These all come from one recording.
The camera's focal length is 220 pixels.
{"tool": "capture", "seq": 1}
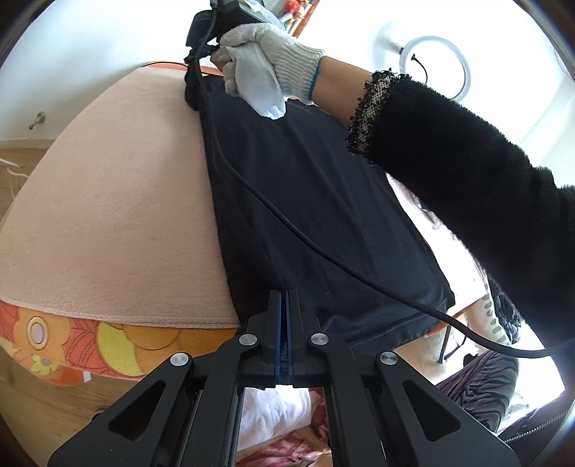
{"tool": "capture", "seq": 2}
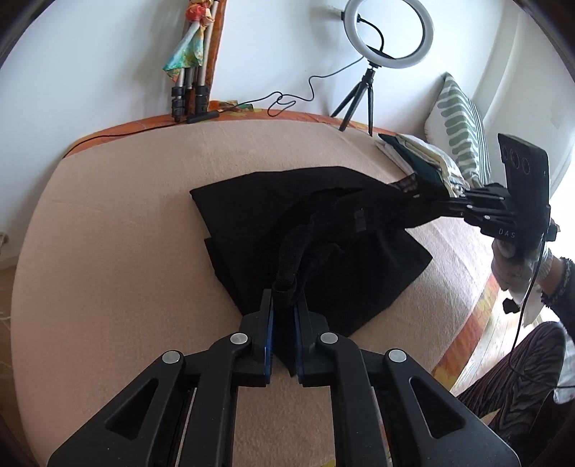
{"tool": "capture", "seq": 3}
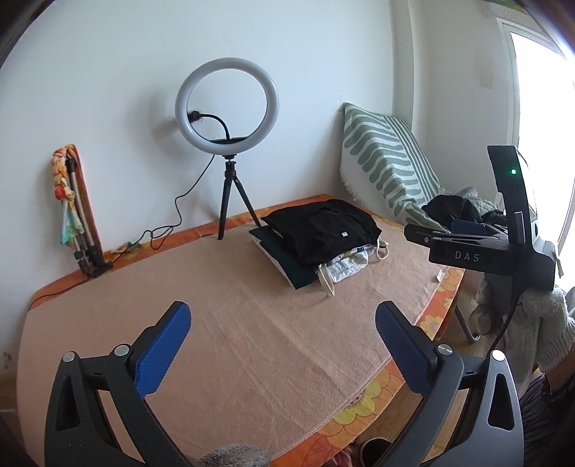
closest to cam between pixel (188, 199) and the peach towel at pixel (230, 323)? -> The peach towel at pixel (230, 323) is the nearer one.
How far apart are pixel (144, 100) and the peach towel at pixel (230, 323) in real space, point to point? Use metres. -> About 0.554 meters apart.
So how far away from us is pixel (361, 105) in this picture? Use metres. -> The camera is 0.861 meters from pixel (361, 105).
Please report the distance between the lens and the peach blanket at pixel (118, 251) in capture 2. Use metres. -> 0.165 meters, roughly.
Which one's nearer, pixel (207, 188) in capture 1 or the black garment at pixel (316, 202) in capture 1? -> That's pixel (207, 188) in capture 1.
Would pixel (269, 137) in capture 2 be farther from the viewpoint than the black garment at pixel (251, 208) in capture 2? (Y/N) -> Y
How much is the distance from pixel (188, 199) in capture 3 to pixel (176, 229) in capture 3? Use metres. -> Roughly 0.098 meters.
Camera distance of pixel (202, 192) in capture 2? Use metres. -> That's 0.228 meters.
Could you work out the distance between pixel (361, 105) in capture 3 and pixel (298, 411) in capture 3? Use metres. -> Around 1.122 meters, point to point.
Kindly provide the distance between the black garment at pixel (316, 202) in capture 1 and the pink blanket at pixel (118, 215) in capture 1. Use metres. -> My estimate is 0.201 meters.
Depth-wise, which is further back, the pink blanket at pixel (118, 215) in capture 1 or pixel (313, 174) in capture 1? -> Pixel (313, 174) in capture 1 is farther.
